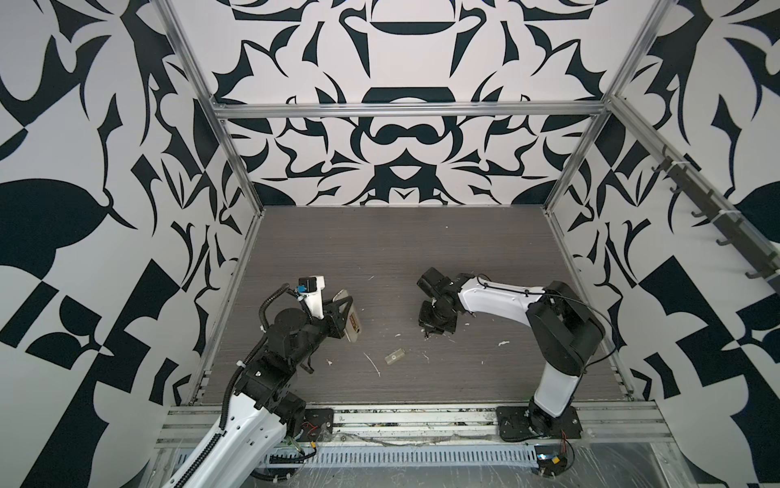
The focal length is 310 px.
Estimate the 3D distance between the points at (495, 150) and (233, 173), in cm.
93.4
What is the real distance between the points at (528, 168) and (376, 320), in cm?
77.9
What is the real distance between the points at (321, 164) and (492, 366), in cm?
86.1
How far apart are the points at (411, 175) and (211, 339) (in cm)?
86.3
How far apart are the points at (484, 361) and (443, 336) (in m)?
0.13
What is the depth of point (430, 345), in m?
0.89
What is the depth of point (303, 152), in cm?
108.2
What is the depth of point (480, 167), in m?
1.15
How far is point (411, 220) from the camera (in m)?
1.23
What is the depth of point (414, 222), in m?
1.24
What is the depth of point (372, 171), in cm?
114.2
